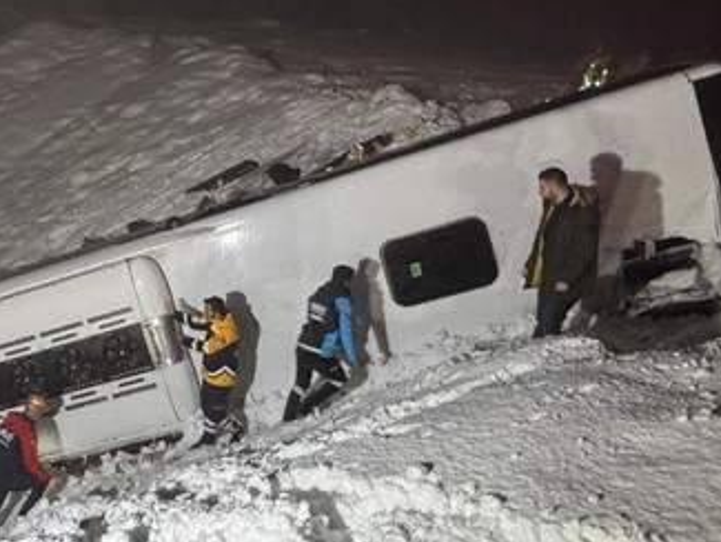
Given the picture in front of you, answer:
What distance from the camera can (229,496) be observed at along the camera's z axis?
4628 mm

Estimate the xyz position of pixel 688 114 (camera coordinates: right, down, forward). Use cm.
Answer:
(224, -111, 697)

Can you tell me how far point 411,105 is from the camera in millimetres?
11416

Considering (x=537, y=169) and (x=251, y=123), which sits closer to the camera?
(x=537, y=169)

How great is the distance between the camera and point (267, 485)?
15.3 feet

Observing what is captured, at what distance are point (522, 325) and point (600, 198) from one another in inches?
42.8

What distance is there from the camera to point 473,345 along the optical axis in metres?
7.02

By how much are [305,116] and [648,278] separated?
6004mm

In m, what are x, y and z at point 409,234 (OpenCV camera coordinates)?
(0.32, -0.28, 7.01)

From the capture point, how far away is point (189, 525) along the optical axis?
4.44 m

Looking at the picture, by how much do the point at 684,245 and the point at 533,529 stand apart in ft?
12.7

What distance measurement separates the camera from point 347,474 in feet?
15.0

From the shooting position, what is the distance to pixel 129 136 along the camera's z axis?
543 inches

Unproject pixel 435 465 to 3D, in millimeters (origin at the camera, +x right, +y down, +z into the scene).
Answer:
(335, 955, 4487)

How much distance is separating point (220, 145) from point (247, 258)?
5593 millimetres

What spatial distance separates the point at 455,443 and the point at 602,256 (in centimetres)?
298

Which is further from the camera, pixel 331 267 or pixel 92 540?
pixel 331 267

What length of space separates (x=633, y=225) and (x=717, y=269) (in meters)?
0.66

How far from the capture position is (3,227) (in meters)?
12.7

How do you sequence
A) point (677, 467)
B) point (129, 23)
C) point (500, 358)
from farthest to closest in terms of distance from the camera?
1. point (129, 23)
2. point (500, 358)
3. point (677, 467)

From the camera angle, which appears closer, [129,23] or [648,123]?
[648,123]

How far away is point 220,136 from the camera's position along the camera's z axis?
12.7m

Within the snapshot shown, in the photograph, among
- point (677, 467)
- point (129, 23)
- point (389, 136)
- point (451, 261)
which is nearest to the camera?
point (677, 467)
